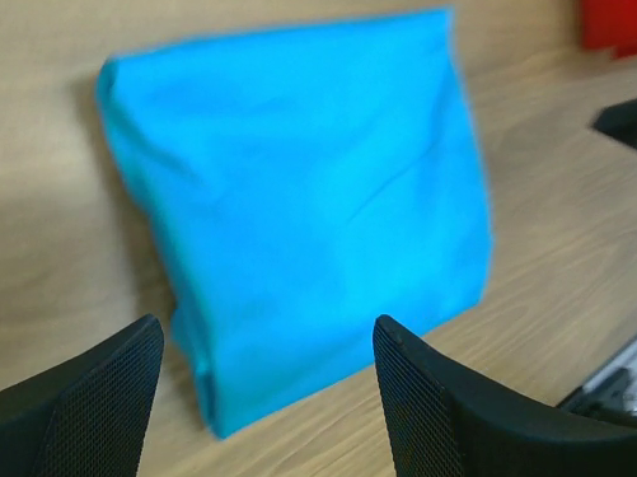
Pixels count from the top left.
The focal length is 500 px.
left or right for the cloth at pixel x=300, y=162
Answer: right
